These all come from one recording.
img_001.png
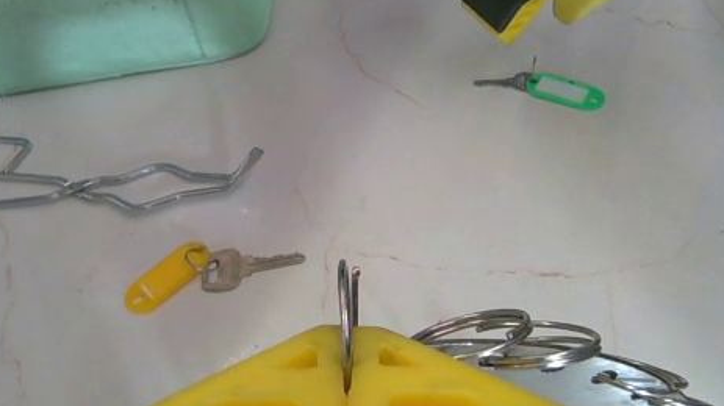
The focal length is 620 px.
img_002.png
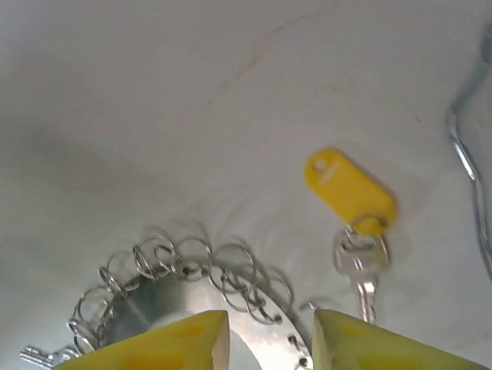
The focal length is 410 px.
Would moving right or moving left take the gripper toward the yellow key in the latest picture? right
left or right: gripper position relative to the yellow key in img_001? right
